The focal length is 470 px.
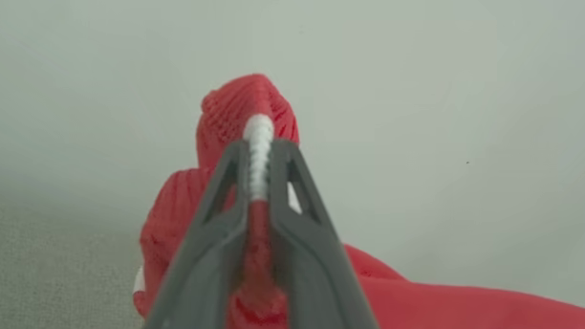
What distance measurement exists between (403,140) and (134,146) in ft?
1.228

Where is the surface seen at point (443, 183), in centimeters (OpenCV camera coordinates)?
(23.4, 2.8, 76.8)

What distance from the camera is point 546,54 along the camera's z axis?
2.202 ft

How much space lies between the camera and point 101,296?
1.194 ft

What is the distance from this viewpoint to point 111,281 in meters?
0.383

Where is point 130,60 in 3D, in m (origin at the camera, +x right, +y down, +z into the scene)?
(-0.177, -0.111, 0.481)

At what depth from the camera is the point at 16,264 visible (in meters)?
0.336

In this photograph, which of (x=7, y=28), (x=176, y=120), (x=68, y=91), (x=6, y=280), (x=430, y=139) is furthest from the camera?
(x=430, y=139)

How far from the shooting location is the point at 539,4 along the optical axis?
613 mm

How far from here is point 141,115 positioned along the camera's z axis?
527 mm

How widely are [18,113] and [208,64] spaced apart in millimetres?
215

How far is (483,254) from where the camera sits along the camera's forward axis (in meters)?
0.933

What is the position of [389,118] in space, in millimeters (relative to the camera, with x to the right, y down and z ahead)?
(130, -64, 650)

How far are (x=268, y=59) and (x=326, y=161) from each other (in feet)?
0.615

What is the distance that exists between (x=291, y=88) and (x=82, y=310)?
0.338 m

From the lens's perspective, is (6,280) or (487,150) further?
(487,150)

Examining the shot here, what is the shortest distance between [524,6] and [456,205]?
0.343m

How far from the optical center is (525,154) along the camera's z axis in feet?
2.583

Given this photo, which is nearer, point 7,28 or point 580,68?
point 7,28

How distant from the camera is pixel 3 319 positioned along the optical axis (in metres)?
0.296

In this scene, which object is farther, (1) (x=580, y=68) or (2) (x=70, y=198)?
(1) (x=580, y=68)

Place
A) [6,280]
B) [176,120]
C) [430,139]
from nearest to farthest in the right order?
[6,280]
[176,120]
[430,139]

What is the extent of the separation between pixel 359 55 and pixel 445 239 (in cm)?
43.5
